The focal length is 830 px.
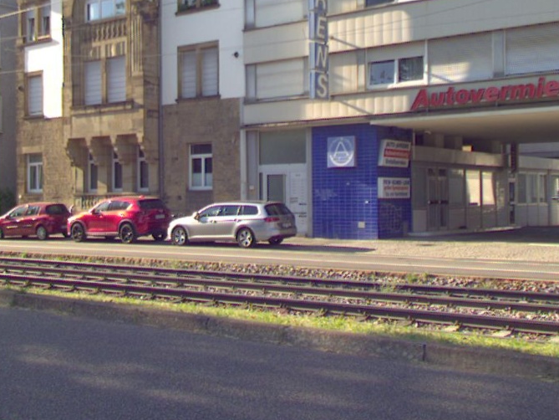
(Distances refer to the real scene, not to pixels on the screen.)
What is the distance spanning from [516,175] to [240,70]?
15.0 meters

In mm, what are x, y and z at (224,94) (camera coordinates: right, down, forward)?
(-2229, -4425, 32745)

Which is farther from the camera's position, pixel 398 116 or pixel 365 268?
pixel 398 116

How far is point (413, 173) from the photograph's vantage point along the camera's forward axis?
102 ft

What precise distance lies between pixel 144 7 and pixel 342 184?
1139 centimetres

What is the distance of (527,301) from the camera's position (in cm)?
1216

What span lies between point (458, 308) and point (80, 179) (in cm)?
2752

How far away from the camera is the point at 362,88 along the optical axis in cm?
2928

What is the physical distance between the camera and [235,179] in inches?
1281

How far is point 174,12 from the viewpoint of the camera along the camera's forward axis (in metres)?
34.1

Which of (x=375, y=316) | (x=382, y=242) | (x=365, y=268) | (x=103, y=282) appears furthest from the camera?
(x=382, y=242)

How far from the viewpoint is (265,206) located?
2672cm

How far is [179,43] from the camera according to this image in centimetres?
3406

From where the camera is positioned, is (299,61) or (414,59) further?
(299,61)

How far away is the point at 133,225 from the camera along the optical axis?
29.5m

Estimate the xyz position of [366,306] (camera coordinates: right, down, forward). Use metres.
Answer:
(1.16, 1.28, 11.76)

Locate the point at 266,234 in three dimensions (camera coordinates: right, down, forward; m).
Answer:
(-0.48, 0.74, 26.33)

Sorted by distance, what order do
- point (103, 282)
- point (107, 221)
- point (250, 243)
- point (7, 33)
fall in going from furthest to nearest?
point (7, 33) → point (107, 221) → point (250, 243) → point (103, 282)

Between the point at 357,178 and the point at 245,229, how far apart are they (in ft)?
16.7

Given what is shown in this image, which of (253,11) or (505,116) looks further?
(253,11)

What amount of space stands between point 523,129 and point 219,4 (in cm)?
1247

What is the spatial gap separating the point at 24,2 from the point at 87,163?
910 cm

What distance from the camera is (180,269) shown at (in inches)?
695
